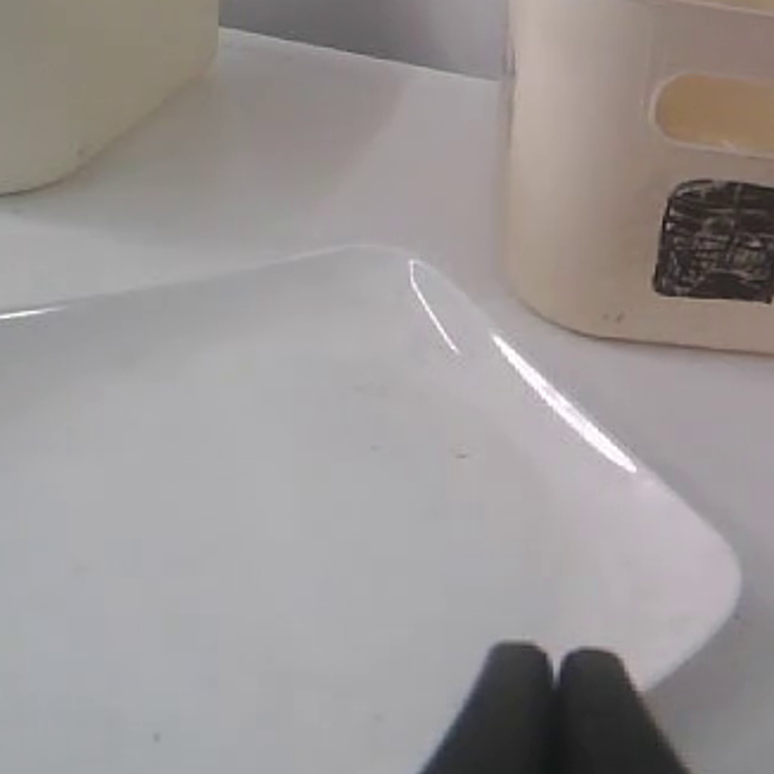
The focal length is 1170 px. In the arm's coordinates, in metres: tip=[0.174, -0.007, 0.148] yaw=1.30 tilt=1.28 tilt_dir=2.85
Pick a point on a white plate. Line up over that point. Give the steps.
White plate: pixel (184, 559)
Going straight down, the gripper lands: below the image
Error right in the image: about -0.097 m
Error up in the image: about 0.184 m
Image right, in the arm's axes = (cos(yaw), sin(yaw)) = (cos(1.30), sin(1.30)) = (0.267, 0.964)
Image up, in the arm's axes = (-sin(yaw), cos(yaw)) = (-0.964, 0.267)
Move = error right * image right + error up * image up = -0.097 * (0.267, 0.964) + 0.184 * (-0.964, 0.267) = (-0.203, -0.044) m
Goal = tip + move = (0.174, -0.007) + (-0.203, -0.044) = (-0.029, -0.051) m
Length of the move = sqrt((-0.203)^2 + (-0.044)^2) = 0.208 m
Lined up to begin with (within 0.02 m)? 0.208 >= 0.02, so no
